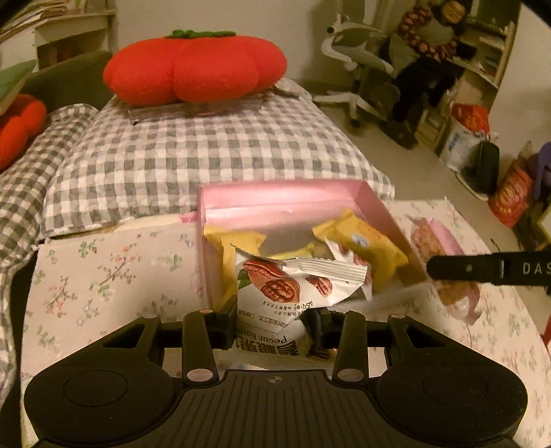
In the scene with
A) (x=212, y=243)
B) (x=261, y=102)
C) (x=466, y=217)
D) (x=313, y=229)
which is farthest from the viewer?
(x=466, y=217)

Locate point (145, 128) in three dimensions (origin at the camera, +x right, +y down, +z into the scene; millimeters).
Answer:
(-211, -177, 351)

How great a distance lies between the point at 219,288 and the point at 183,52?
0.360m

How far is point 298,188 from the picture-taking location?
36.7 centimetres

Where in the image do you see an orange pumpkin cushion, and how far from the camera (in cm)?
(195, 67), 30.9 cm

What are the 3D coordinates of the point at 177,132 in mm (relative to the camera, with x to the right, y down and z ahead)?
(-151, -162, 349)

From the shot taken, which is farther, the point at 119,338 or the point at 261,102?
the point at 261,102

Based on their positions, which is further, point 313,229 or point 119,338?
point 313,229

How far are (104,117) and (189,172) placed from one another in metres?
0.279

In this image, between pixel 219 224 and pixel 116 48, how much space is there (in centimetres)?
201.8

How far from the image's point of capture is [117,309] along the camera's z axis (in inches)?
9.18

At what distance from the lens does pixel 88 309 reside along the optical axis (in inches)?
8.76

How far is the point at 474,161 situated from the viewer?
121.0 cm

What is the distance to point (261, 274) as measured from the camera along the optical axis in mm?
122

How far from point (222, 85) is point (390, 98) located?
1.080m

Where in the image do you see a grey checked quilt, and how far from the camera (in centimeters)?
[207,145], 34.0 centimeters

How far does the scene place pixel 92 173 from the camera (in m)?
0.278

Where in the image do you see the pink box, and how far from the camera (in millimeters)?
(282, 198), 372 millimeters

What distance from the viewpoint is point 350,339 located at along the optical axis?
3.09 inches

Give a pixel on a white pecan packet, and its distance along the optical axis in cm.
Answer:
[276, 293], 11.7 cm

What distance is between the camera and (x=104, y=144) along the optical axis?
1.024 feet
